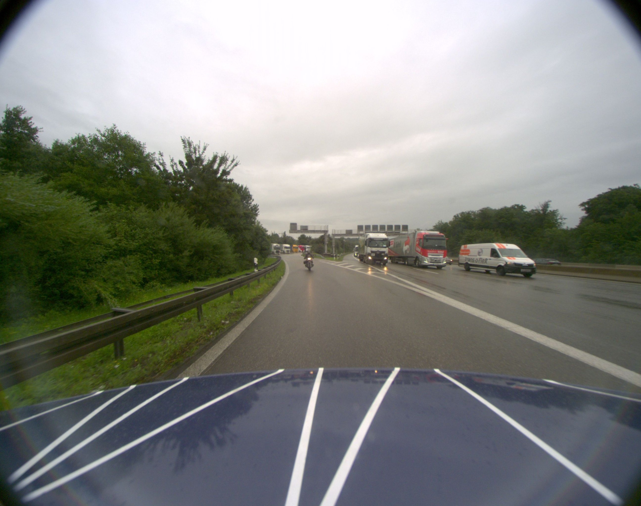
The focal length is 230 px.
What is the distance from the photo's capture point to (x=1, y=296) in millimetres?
5307

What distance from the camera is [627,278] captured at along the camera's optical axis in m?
14.9

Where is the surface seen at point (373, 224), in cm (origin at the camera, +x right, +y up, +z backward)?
(1367, 816, -5945)

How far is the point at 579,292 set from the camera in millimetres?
9884

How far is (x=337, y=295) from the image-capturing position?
28.5ft

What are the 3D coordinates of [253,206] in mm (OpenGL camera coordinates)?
(-10090, 7251, -33275)

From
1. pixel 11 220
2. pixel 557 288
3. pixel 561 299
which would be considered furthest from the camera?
pixel 557 288

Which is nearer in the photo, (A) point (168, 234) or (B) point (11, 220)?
(B) point (11, 220)

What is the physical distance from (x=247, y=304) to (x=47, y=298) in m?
5.87

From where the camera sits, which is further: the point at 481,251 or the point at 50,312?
the point at 481,251

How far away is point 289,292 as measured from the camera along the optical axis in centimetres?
985

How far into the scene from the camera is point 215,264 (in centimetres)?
1647

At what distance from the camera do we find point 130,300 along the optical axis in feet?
25.1

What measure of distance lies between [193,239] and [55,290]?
746 centimetres

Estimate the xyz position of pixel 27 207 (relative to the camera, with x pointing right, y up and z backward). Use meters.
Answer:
(-6.38, 1.03, -4.88)

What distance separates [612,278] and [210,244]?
27.6 m

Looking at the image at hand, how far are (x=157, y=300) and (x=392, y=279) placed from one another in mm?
11332

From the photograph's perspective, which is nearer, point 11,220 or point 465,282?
point 11,220

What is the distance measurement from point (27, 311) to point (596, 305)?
1657 cm

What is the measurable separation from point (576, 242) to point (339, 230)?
236ft

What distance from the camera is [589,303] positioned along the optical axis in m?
7.29

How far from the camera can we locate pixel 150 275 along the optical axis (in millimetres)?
10618

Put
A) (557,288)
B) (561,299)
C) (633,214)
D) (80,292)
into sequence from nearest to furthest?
1. (80,292)
2. (561,299)
3. (557,288)
4. (633,214)
